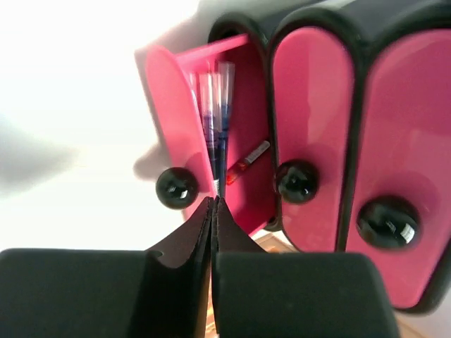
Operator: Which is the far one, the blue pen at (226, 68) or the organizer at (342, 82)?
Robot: blue pen
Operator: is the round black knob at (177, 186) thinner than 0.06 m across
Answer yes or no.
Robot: yes
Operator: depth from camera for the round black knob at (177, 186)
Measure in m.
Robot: 0.183
